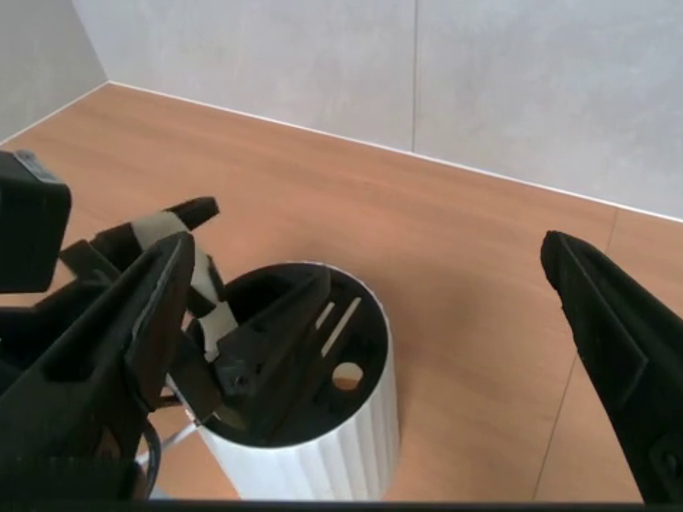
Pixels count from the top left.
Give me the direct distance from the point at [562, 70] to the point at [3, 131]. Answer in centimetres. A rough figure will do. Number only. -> 101
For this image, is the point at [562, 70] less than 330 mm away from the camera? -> No.
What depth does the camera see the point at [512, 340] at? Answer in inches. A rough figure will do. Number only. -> 21
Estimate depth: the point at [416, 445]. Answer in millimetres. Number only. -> 468
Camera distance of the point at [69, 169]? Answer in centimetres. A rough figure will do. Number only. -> 90
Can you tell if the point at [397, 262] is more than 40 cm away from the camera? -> Yes.
